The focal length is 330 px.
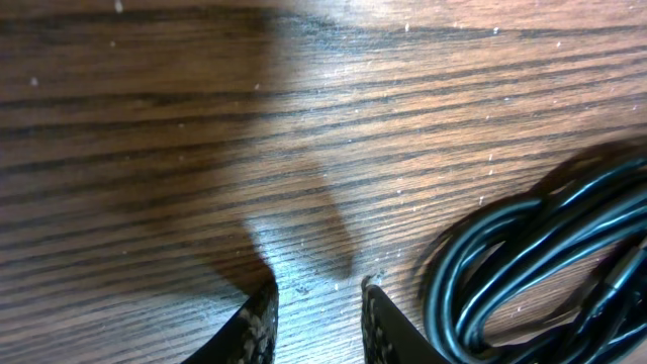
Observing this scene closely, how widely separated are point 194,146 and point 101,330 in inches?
2.23

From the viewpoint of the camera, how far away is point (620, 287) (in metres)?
0.15

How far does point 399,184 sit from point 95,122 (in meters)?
0.07

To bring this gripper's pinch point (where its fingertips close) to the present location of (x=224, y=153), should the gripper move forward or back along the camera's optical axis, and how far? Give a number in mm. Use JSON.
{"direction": "back", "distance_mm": 24}

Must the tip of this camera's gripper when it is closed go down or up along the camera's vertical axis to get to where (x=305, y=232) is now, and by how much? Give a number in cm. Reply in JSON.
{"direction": "up", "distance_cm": 2.0}

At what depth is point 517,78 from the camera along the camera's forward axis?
8.6cm

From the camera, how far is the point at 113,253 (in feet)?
0.24

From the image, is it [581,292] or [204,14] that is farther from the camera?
[581,292]

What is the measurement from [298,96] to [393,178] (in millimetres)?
35

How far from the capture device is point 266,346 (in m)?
0.08

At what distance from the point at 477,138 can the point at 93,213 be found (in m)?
0.10

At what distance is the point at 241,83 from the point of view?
2.60 inches

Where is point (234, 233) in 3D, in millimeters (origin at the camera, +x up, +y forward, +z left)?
(-13, 82, 23)

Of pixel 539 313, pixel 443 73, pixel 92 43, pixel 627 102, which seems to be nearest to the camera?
pixel 92 43

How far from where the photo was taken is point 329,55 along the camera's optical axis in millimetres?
69

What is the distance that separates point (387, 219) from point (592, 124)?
2.92 inches

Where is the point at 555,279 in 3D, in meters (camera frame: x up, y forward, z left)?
(-0.043, 0.144, -0.102)

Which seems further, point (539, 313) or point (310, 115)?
point (539, 313)

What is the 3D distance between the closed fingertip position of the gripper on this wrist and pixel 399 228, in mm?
31

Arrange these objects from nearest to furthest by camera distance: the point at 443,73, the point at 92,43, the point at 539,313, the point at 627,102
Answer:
the point at 92,43
the point at 443,73
the point at 627,102
the point at 539,313

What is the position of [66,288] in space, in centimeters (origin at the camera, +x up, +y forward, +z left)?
(-2.5, 7.5, 6.0)

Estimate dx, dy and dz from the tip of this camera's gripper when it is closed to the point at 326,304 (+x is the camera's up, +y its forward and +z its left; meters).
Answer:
(-0.006, 0.010, -0.001)

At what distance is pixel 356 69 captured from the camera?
72mm

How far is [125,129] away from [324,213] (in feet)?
0.16

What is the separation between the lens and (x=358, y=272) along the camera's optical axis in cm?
10.3

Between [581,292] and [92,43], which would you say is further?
[581,292]

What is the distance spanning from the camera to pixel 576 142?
0.10 m
